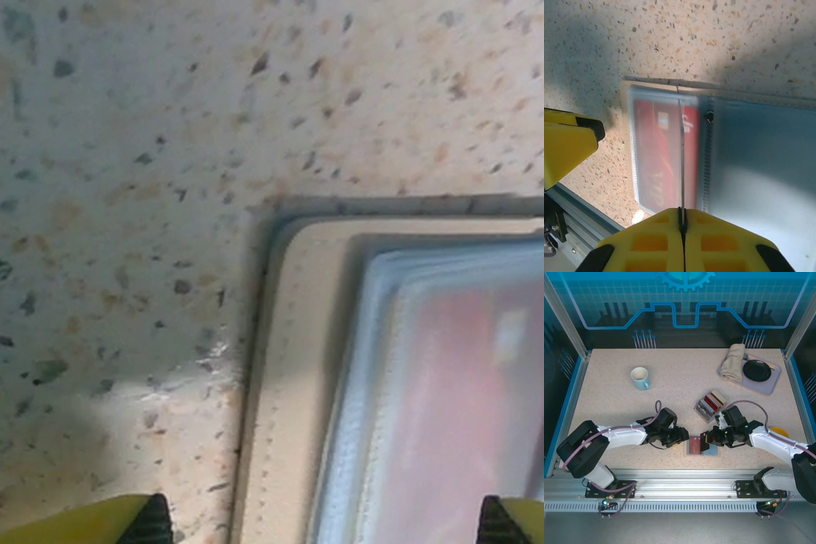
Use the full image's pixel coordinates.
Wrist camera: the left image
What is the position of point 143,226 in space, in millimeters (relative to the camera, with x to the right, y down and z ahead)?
(-16, -6, 90)

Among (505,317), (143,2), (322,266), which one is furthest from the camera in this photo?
(505,317)

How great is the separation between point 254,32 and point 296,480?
7.6 cm

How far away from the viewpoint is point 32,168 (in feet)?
0.26

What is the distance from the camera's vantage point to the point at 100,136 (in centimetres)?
8.3

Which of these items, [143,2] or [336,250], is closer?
[143,2]

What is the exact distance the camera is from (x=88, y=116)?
8.1cm

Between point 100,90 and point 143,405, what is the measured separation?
0.145 feet

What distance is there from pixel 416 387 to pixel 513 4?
68mm

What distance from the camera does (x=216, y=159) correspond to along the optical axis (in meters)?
0.09

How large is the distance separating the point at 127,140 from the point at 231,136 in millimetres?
15

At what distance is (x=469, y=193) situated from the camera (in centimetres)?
12.3

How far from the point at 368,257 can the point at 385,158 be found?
1.6 cm

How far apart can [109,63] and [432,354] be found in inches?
2.85

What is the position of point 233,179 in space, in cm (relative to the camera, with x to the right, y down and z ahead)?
(-0.5, -1.3, 9.5)

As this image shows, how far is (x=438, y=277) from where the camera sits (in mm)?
113

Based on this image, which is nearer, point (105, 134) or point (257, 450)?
point (105, 134)

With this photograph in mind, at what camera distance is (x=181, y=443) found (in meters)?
0.10

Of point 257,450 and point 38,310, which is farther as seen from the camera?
point 257,450

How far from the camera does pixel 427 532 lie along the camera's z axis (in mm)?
136

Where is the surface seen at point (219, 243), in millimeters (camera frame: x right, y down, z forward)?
(-7, -4, 97)

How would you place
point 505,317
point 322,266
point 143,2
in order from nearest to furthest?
1. point 143,2
2. point 322,266
3. point 505,317

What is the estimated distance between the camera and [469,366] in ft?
0.41
